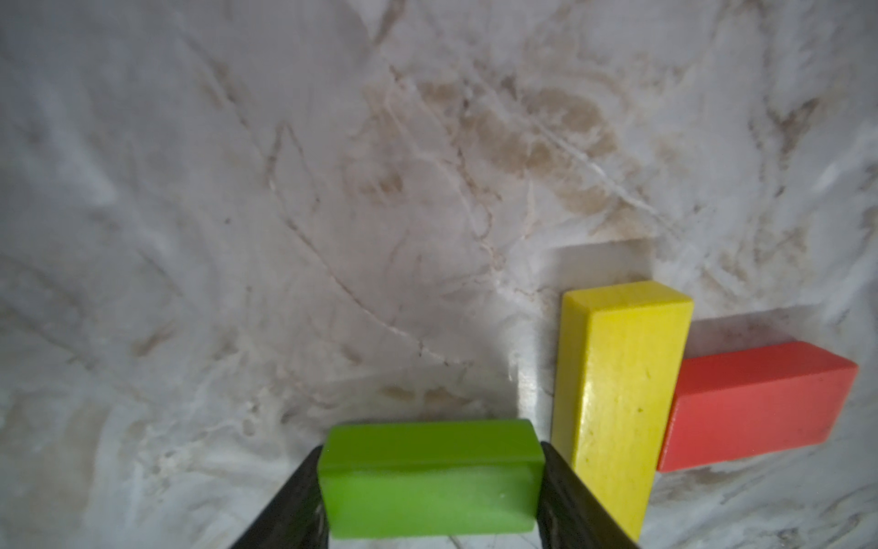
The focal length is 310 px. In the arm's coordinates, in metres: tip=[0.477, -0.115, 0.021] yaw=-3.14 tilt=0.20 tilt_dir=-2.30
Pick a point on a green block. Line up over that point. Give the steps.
Green block: pixel (409, 479)
Going straight down, the gripper lands at: (433, 459)
Gap right in the picture ≈ -0.008 m
Gap up in the picture ≈ 0.007 m (measured parallel to the ground, though from here the point appears below the landing spot)
Picture right, in the arm's axes = (cos(yaw), sin(yaw)) = (cos(-3.14), sin(-3.14)) = (-1.000, -0.002)
Picture up, in the arm's axes = (-sin(yaw), cos(yaw)) = (0.002, -1.000)
Move = gap right × picture right + gap up × picture up = -0.008 × (-1.000, -0.002) + 0.007 × (0.002, -1.000) = (0.008, -0.007) m
Target = tip + move = (0.477, -0.115) + (0.008, -0.007) = (0.485, -0.122) m
Length of the move = √(0.008² + (-0.007)²) = 0.011 m
Lined up before moving (within 0.02 m)? 0.011 < 0.02, so yes
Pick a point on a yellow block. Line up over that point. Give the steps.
Yellow block: pixel (626, 323)
Going straight down, the gripper lands at: (433, 459)
Gap right in the picture ≈ 0.048 m
Gap up in the picture ≈ 0.045 m
Picture right, in the arm's axes = (cos(yaw), sin(yaw)) = (cos(-3.14), sin(-3.14)) = (-1.000, -0.002)
Picture up, in the arm's axes = (-sin(yaw), cos(yaw)) = (0.002, -1.000)
Move = gap right × picture right + gap up × picture up = 0.048 × (-1.000, -0.002) + 0.045 × (0.002, -1.000) = (-0.048, -0.045) m
Target = tip + move = (0.477, -0.115) + (-0.048, -0.045) = (0.429, -0.160) m
Length of the move = √((-0.048)² + (-0.045)²) = 0.066 m
Lined up before moving (within 0.02 m)? 0.066 ≥ 0.02, so no
